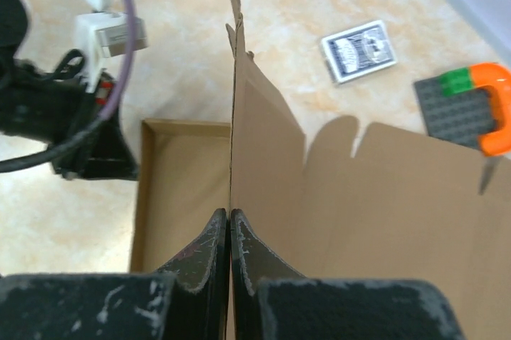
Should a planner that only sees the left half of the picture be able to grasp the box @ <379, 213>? no
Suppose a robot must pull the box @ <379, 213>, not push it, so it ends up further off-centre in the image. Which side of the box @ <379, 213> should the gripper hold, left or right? right
